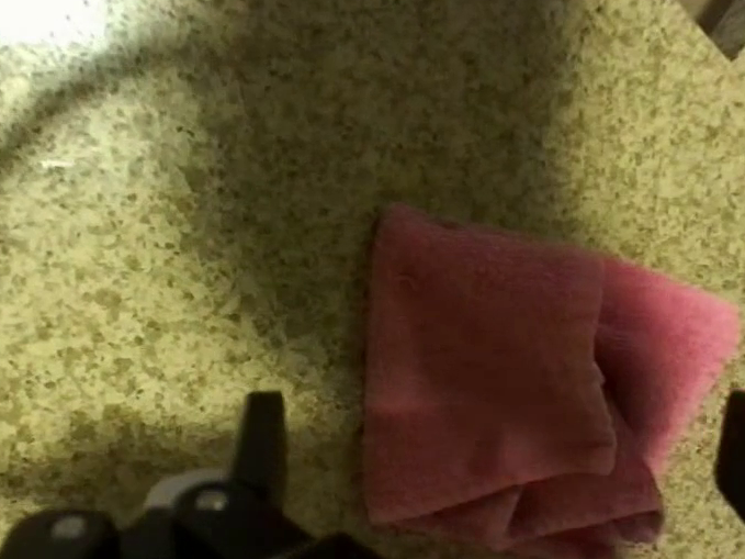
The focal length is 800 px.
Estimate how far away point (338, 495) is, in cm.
34.8
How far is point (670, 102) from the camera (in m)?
0.367
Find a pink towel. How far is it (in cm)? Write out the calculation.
Pixel: (550, 356)
Edge pixels: (367, 359), (679, 433)
Span in the image = √((679 - 367)² + (433 - 359)²) = 321 px
Actual span ≈ 14.6 cm
Distance from the camera = focal length × actual span / span in the image = 800 × 14.6 / 321 = 36.4 cm
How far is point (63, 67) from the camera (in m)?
0.291
